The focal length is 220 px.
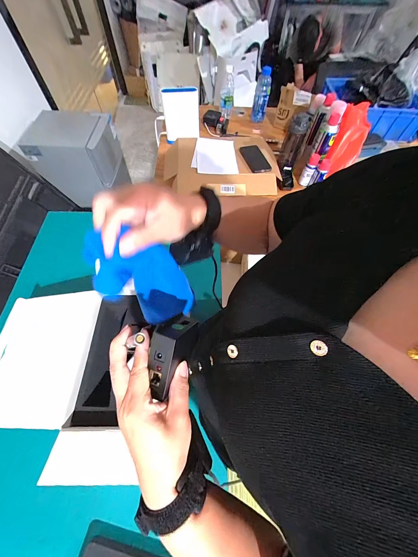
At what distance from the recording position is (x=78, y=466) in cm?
33.7

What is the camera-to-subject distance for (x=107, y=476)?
12.98 inches

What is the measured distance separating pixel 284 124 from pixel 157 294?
1176 mm

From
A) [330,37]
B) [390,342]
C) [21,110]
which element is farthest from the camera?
[330,37]

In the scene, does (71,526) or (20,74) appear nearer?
(71,526)

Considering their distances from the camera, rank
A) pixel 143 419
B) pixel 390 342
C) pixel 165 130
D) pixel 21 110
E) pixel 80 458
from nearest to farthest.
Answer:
1. pixel 390 342
2. pixel 143 419
3. pixel 80 458
4. pixel 165 130
5. pixel 21 110

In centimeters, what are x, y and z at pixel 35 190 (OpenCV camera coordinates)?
(-77.5, -39.5, 100.2)

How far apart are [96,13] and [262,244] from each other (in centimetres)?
238.0

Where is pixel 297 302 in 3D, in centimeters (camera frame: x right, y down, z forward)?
(13.0, 3.5, 33.0)

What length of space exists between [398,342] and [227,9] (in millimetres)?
2076

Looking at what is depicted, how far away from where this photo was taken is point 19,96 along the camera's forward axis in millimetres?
1220

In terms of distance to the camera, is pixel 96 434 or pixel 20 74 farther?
pixel 20 74

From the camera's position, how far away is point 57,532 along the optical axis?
0.487 metres

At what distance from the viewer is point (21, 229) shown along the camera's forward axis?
0.910 m

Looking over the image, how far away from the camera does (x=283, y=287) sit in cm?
33.9

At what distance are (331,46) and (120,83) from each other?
1.792 m

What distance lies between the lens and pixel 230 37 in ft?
4.906

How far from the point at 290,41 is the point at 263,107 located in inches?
51.23

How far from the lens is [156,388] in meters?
0.224

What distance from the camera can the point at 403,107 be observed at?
0.997m

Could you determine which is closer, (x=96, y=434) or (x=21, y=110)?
(x=96, y=434)

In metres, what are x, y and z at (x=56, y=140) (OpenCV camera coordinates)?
(-0.832, -0.756, 1.223)

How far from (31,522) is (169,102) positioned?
4.339 ft
